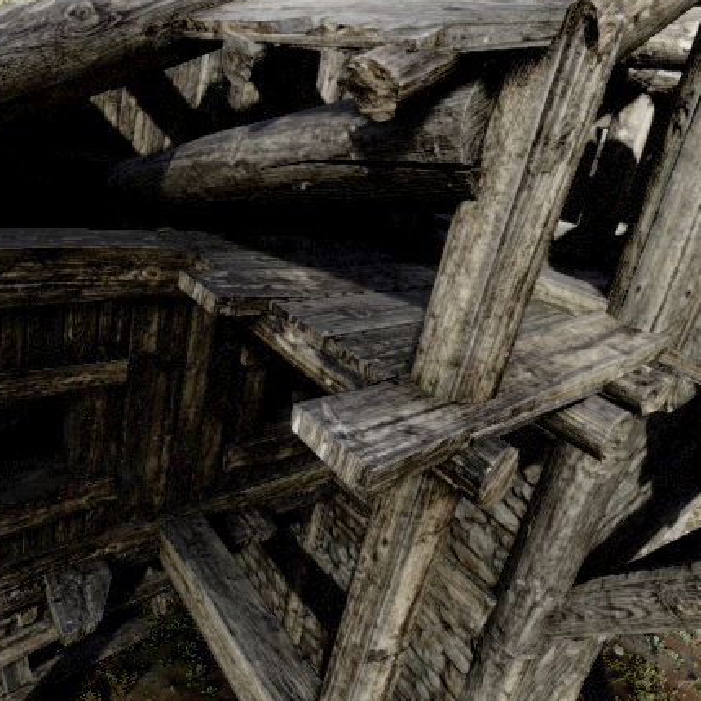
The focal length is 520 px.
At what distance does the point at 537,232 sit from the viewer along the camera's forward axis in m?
2.16

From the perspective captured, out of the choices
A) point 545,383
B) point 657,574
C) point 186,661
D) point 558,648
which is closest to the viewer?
point 545,383

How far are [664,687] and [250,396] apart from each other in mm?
7968

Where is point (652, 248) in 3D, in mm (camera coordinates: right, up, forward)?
(2038, 707, 3653)

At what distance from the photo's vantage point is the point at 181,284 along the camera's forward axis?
10.7 ft

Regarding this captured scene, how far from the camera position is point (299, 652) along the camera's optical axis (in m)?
4.17

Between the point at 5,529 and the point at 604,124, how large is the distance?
11230 mm

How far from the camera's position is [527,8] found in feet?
6.00

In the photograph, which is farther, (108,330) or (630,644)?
(630,644)

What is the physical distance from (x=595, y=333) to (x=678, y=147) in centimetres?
130

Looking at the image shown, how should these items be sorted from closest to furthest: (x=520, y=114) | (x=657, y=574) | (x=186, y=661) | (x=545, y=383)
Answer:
(x=520, y=114) → (x=545, y=383) → (x=657, y=574) → (x=186, y=661)

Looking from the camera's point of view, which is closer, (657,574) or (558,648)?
(657,574)

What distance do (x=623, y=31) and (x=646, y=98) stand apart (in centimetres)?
711

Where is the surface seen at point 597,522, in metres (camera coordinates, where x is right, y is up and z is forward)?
(1.99, -1.38, 4.49)

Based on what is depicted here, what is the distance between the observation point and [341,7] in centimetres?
236

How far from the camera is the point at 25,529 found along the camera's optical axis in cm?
405

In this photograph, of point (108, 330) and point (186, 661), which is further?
point (186, 661)

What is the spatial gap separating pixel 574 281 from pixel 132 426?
12.7 ft

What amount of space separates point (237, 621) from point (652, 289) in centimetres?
399

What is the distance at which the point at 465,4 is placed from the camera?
2010mm

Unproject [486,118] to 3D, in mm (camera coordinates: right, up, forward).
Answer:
(545, 947, 2098)

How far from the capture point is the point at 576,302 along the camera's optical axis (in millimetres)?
4155

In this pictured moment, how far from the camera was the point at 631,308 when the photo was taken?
3824 mm
